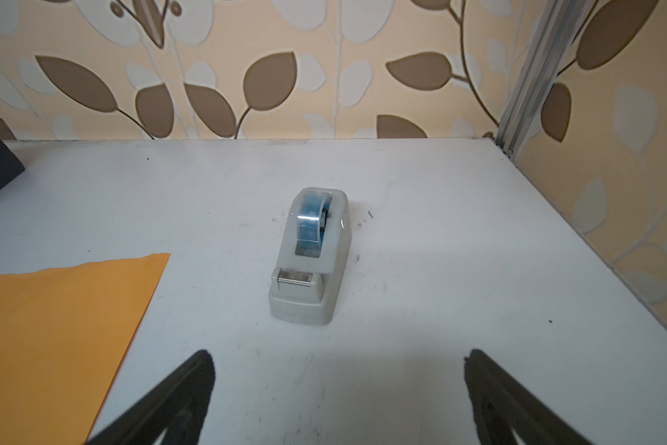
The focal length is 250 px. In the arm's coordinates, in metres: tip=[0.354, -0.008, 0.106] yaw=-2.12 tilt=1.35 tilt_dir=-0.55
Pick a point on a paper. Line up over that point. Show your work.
Paper: at (45, 332)
Spot straight below the gripper: (339, 438)
Gap right in the image: about -0.235 m
Gap up in the image: about 0.066 m
Image right, in the arm's axes = (cos(yaw), sin(yaw)) = (cos(-2.12), sin(-2.12)) = (-0.522, -0.853)
Image up, in the arm's axes = (-sin(yaw), cos(yaw)) = (0.853, -0.522)
Move = gap right * image right + gap up * image up = -0.235 * (-0.522, -0.853) + 0.066 * (0.853, -0.522) = (0.179, 0.166) m
Target = tip + move = (0.354, -0.008) + (0.179, 0.166) = (0.533, 0.158) m
Distance to move = sqrt(0.179^2 + 0.166^2) = 0.244 m
Lined up to begin with (within 0.02 m)? 0.244 >= 0.02, so no
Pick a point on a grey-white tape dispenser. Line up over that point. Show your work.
Grey-white tape dispenser: at (308, 258)
Spot straight below the gripper: (339, 438)
Gap right in the image: about -0.024 m
Gap up in the image: about 0.106 m
Image right, in the arm's axes = (cos(yaw), sin(yaw)) = (cos(-2.12), sin(-2.12)) = (-0.522, -0.853)
Image up, in the arm's axes = (-sin(yaw), cos(yaw)) = (0.853, -0.522)
Move = gap right * image right + gap up * image up = -0.024 * (-0.522, -0.853) + 0.106 * (0.853, -0.522) = (0.103, -0.035) m
Target = tip + move = (0.354, -0.008) + (0.103, -0.035) = (0.457, -0.043) m
Distance to move = sqrt(0.103^2 + (-0.035)^2) = 0.109 m
Lined up to begin with (within 0.02 m)? 0.109 >= 0.02, so no
